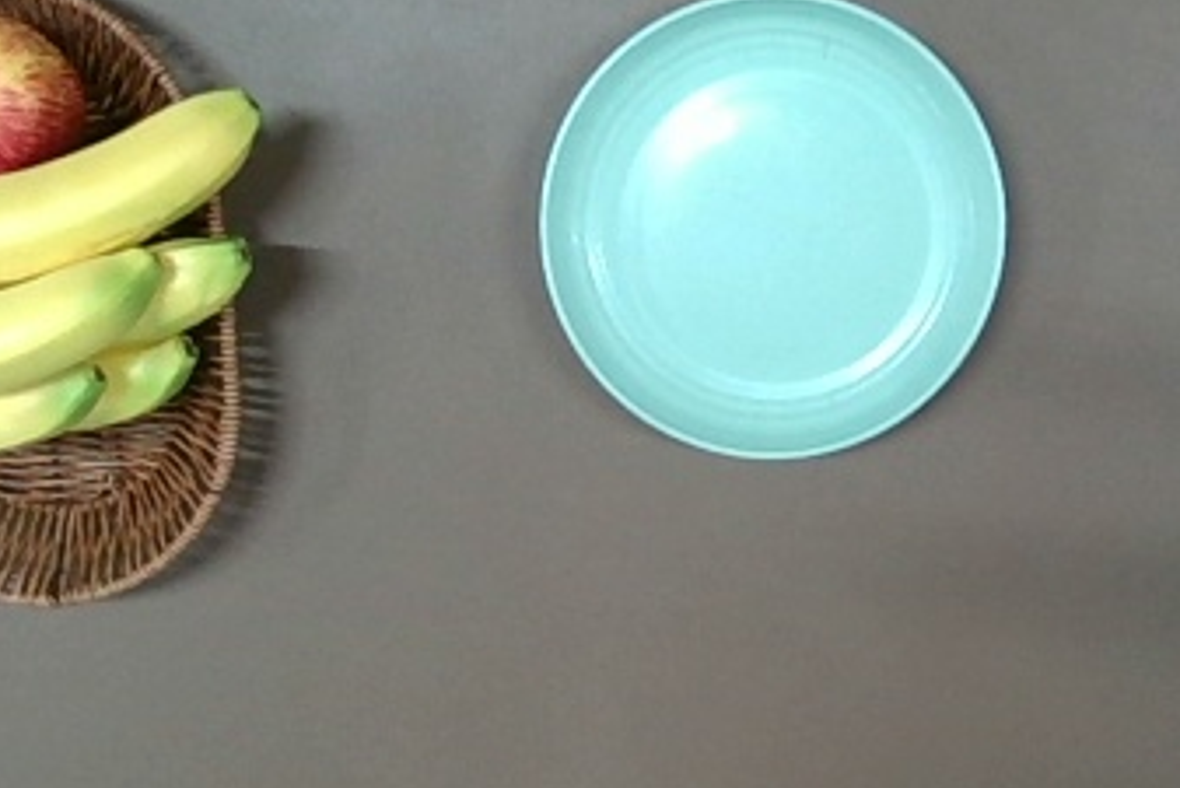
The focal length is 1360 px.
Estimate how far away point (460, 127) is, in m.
0.60
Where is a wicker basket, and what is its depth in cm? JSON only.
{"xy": [71, 520], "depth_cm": 62.7}
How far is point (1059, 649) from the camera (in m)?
0.64
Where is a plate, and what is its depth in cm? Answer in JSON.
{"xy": [772, 187], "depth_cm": 59.2}
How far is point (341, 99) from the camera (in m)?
0.59
